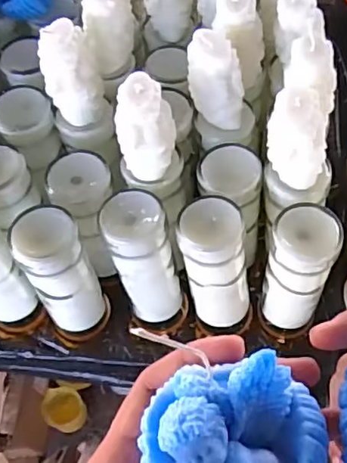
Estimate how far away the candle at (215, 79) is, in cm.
57.4
